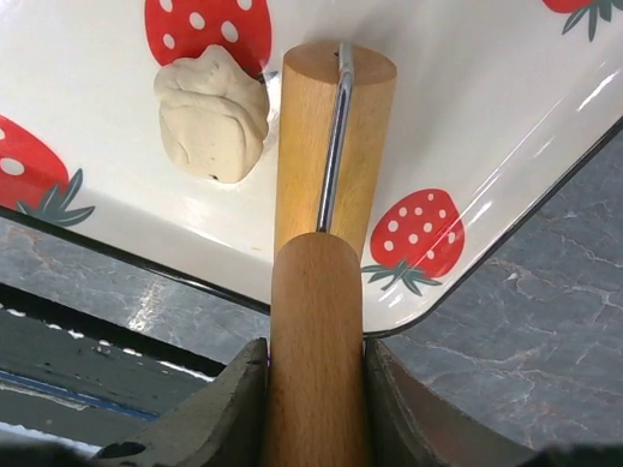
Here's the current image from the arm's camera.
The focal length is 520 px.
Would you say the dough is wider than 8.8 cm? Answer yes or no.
no
